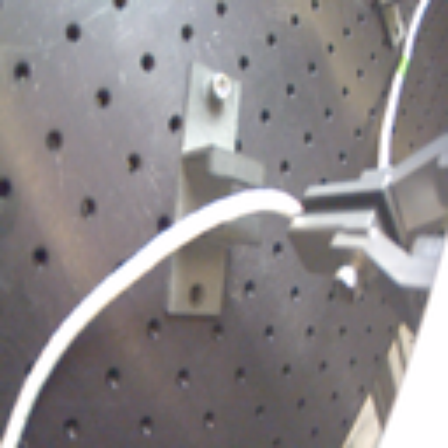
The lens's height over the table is fifteen centimetres.
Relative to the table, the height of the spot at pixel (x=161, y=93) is zero centimetres.
